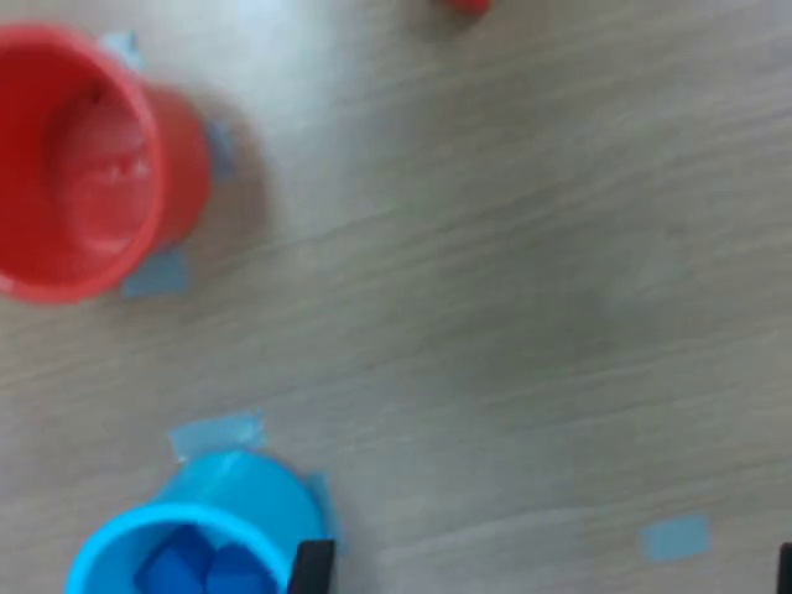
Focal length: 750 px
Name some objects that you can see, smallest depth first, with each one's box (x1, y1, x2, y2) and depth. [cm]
1. blue cup: [66, 450, 328, 594], 31.7 cm
2. blue tape piece: [99, 31, 144, 72], 33.1 cm
3. blue tape piece: [204, 120, 236, 181], 33.6 cm
4. red cup: [0, 25, 210, 303], 33.8 cm
5. blue block: [134, 526, 214, 594], 34.6 cm
6. blue tape piece: [121, 248, 189, 298], 35.1 cm
7. blue tape piece: [641, 515, 710, 563], 35.5 cm
8. blue tape piece: [170, 411, 266, 462], 36.4 cm
9. blue tape piece: [304, 473, 346, 553], 36.6 cm

